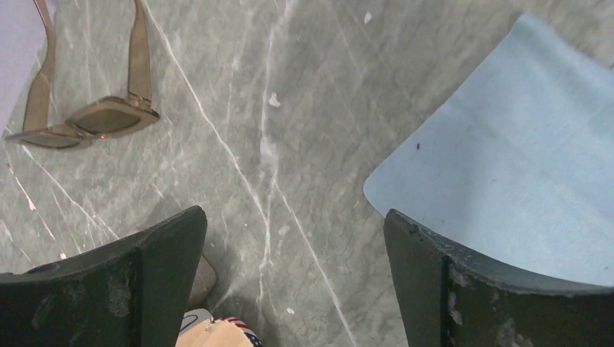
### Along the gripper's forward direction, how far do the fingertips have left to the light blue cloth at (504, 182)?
1.7 cm

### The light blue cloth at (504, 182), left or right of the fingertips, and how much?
Right by 10.7 cm

